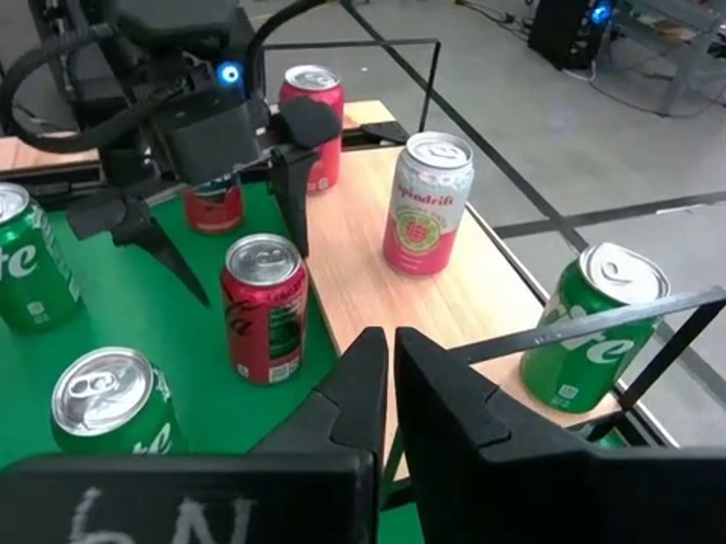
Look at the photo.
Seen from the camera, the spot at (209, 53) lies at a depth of 27.3 cm.
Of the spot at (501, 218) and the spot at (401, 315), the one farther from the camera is the spot at (501, 218).
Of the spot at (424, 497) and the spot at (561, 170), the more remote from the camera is the spot at (561, 170).
